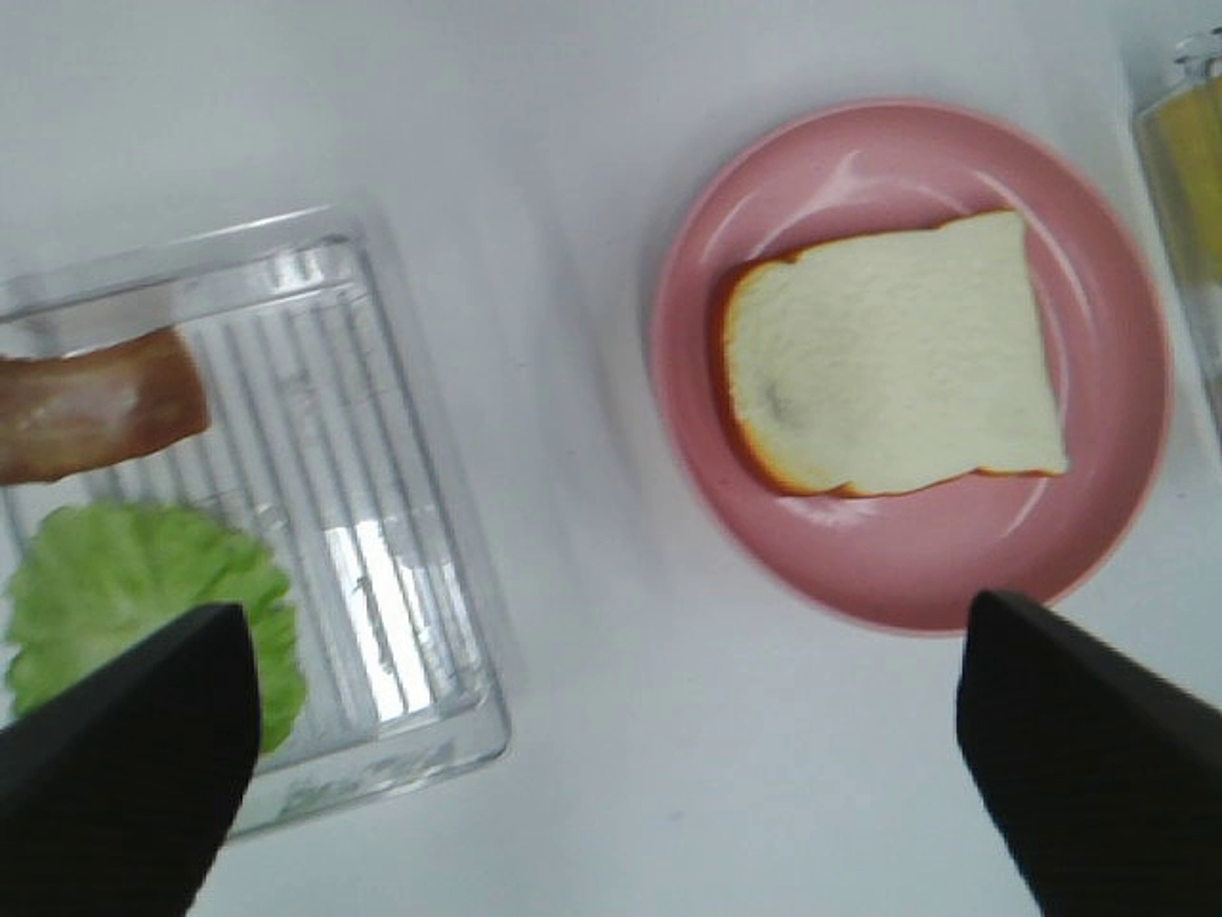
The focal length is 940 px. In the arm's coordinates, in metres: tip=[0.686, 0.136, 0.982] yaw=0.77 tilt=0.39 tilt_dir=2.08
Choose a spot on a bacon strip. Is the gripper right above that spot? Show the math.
Bacon strip: pixel (107, 405)
Spot straight below the gripper: (525, 506)
Error right in the image ~ -0.152 m
Error up in the image ~ 0.036 m
Image right, in the arm's axes = (cos(yaw), sin(yaw)) = (cos(0.77), sin(0.77)) = (0.718, 0.696)
Image up, in the arm's axes = (-sin(yaw), cos(yaw)) = (-0.696, 0.718)
Move = error right * image right + error up * image up = -0.152 * (0.718, 0.696) + 0.036 * (-0.696, 0.718) = (-0.134, -0.080) m
Goal = tip + move = (0.686, 0.136) + (-0.134, -0.080) = (0.552, 0.056) m
Length of the move = sqrt((-0.134)**2 + (-0.080)**2) = 0.156 m
Lined up (within 0.02 m)? 0.156 >= 0.02, so no
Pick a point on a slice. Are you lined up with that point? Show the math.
Slice: pixel (881, 358)
Spot straight below the gripper: (525, 506)
Error right in the image ~ 0.134 m
Error up in the image ~ 0.059 m
Image right, in the arm's axes = (cos(yaw), sin(yaw)) = (cos(0.77), sin(0.77)) = (0.718, 0.696)
Image up, in the arm's axes = (-sin(yaw), cos(yaw)) = (-0.696, 0.718)
Move = error right * image right + error up * image up = 0.134 * (0.718, 0.696) + 0.059 * (-0.696, 0.718) = (0.055, 0.136) m
Goal = tip + move = (0.686, 0.136) + (0.055, 0.136) = (0.741, 0.272) m
Length of the move = sqrt(0.055**2 + 0.136**2) = 0.147 m
Lined up (within 0.02 m)? 0.147 >= 0.02, so no
